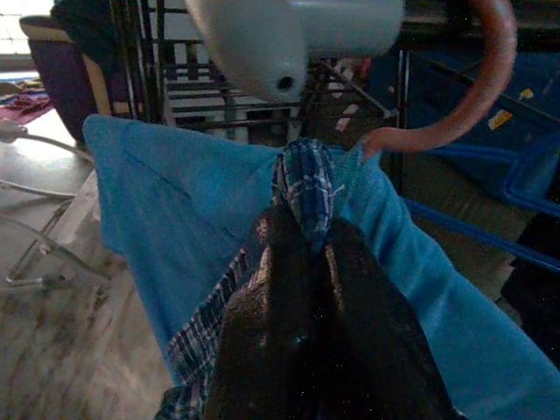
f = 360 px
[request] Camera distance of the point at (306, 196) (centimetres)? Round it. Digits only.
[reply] 8
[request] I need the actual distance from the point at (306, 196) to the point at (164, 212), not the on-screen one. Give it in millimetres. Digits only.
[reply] 125
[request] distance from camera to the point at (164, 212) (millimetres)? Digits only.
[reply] 186
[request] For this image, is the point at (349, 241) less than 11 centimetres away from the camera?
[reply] Yes.
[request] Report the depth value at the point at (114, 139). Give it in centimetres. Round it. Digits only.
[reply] 21
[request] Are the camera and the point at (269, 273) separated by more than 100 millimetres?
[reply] No.
